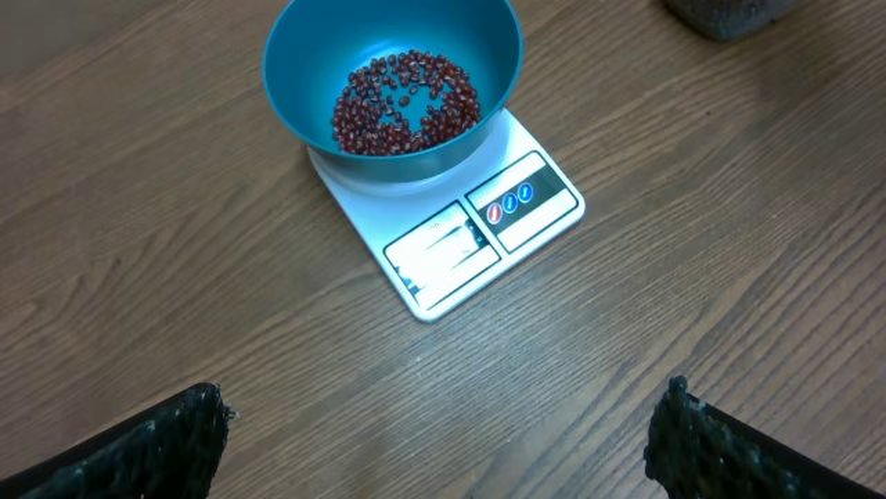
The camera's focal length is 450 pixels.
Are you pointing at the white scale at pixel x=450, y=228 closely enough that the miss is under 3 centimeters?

no

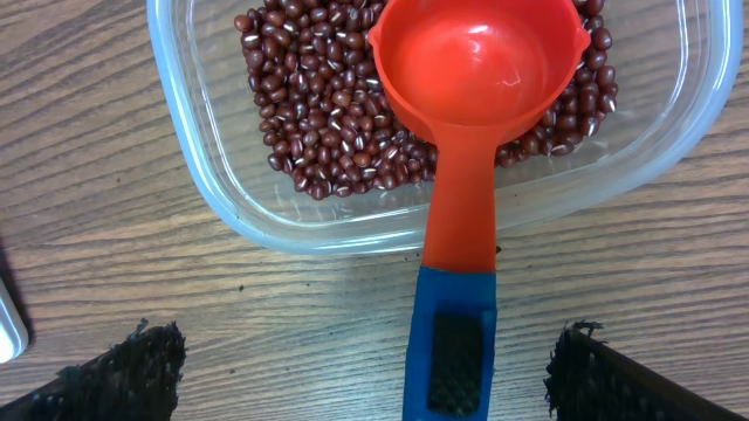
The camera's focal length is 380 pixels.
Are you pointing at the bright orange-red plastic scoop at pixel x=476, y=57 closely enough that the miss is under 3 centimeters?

no

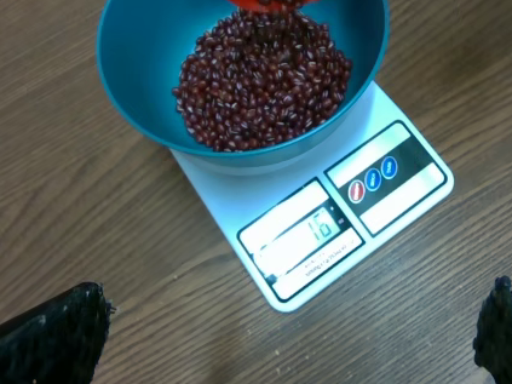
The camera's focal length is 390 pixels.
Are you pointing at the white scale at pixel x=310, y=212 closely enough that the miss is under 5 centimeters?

no

